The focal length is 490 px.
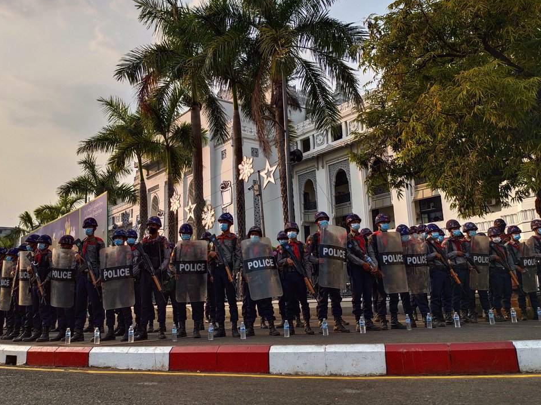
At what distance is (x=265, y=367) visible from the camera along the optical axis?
508cm

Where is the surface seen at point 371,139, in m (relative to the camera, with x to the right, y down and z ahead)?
(2.65, -1.65, 12.78)

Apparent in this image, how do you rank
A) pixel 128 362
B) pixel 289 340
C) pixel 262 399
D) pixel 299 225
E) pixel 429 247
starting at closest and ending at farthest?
pixel 262 399 < pixel 128 362 < pixel 289 340 < pixel 429 247 < pixel 299 225

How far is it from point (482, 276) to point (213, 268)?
4.82m

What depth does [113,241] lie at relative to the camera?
8.13m

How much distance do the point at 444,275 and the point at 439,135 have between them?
114 inches

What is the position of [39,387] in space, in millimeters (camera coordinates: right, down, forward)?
(-2088, 1677, 4478)

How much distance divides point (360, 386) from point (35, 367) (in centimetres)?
415

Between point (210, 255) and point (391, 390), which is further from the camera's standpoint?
point (210, 255)

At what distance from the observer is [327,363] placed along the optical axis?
15.9ft

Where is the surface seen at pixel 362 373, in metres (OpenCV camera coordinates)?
(0.88, 1.63, 4.75)

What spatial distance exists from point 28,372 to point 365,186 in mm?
21478

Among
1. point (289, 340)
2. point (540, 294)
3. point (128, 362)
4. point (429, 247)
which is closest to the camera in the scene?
point (128, 362)

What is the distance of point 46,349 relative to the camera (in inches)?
248

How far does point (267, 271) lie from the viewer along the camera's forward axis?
752 cm

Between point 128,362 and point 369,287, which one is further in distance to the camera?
point 369,287

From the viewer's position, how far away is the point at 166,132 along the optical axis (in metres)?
21.6

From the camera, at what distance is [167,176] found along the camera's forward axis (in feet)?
74.4

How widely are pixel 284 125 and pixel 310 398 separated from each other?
11490 millimetres

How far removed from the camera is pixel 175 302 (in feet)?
28.5

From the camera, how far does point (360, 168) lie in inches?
542

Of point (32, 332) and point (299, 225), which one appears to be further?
point (299, 225)

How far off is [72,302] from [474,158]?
26.4ft
